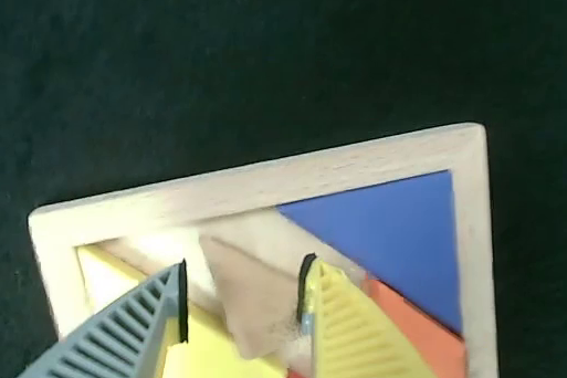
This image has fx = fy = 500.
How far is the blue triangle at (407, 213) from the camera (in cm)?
13.4
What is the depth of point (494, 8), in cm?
13.1
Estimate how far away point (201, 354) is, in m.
0.14
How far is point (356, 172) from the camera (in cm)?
13.4
